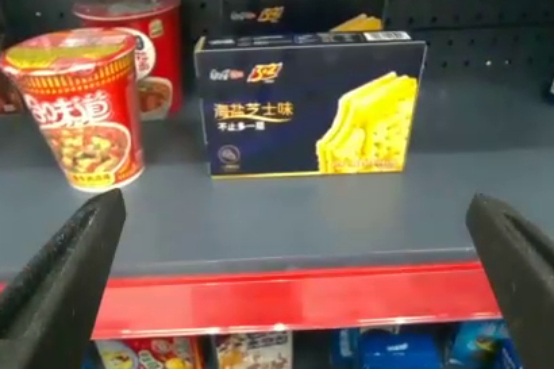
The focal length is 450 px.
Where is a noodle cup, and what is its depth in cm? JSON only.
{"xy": [79, 107], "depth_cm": 30.1}
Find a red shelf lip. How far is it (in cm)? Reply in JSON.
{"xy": [276, 300], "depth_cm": 28.7}
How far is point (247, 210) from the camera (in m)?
0.331
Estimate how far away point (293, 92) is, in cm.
31.9
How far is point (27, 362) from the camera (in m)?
0.073
